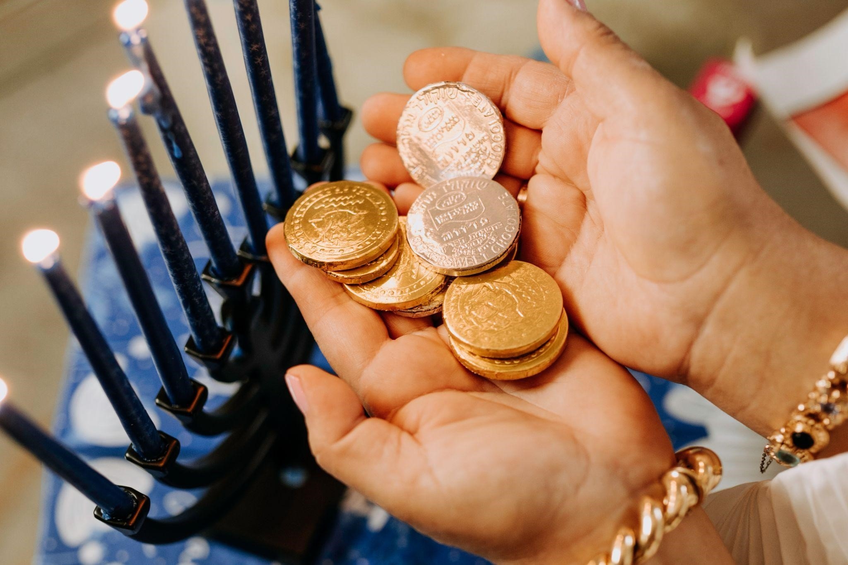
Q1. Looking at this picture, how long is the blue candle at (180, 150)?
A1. 0.137m

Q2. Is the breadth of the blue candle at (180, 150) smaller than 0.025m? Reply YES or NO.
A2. YES

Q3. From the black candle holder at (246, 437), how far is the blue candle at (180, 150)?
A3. 0.203m

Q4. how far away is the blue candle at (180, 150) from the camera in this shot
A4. 0.356m

